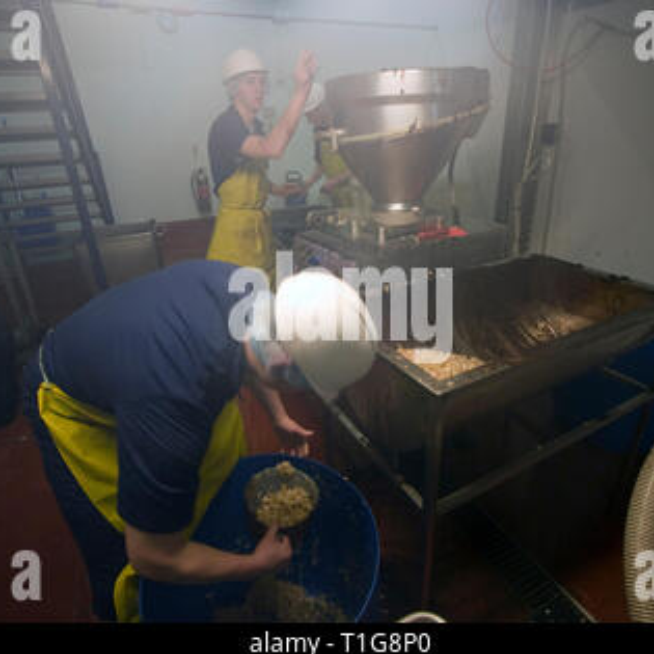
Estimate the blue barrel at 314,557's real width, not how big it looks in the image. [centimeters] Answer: 52.9 centimeters
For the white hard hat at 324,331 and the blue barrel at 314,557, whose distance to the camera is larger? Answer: The blue barrel
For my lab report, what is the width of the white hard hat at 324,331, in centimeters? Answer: 24.2 centimeters
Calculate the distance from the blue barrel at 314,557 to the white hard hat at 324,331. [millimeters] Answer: 789 millimeters
